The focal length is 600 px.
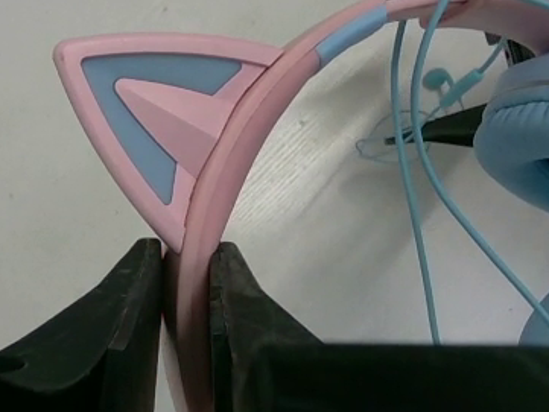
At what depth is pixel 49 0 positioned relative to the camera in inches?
18.41

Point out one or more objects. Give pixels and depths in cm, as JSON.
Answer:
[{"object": "cat ear", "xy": [155, 104], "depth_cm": 13.4}]

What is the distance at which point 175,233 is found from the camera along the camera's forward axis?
130 mm

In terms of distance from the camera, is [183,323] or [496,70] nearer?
[183,323]

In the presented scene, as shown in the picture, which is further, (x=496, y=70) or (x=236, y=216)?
(x=496, y=70)

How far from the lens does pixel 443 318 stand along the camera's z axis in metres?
0.47

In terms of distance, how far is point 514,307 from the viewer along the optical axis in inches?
19.05

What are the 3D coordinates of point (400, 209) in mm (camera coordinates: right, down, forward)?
(98, 1, 484)

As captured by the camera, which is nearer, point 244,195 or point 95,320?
point 95,320

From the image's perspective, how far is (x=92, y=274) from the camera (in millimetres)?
438

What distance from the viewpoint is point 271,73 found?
0.462 ft

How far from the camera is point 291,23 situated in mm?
496

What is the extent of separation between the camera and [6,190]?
438 millimetres

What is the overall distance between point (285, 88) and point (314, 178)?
33.7cm

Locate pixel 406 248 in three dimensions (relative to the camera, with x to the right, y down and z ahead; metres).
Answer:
(0.101, 0.032, 0.479)

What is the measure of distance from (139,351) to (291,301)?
36.4 cm

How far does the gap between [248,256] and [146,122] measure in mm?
332

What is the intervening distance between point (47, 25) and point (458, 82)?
0.34m
